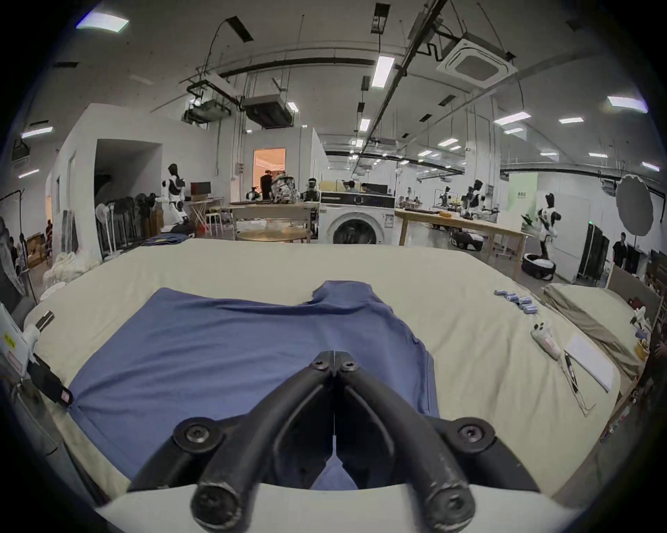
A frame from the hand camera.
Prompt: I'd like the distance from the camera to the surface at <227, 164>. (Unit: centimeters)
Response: 497.2 centimeters

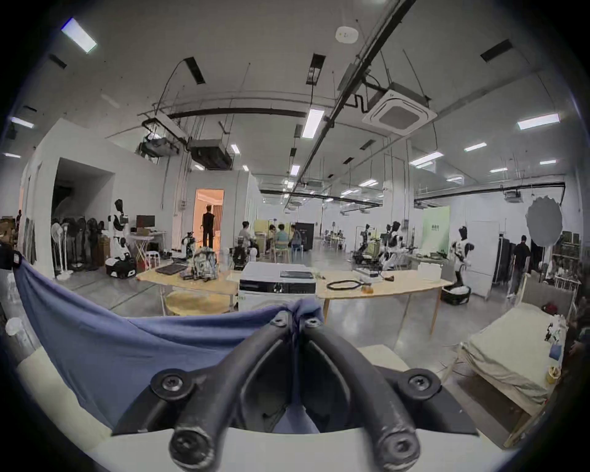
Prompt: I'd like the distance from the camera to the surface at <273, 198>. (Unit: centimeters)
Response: 807.5 centimeters

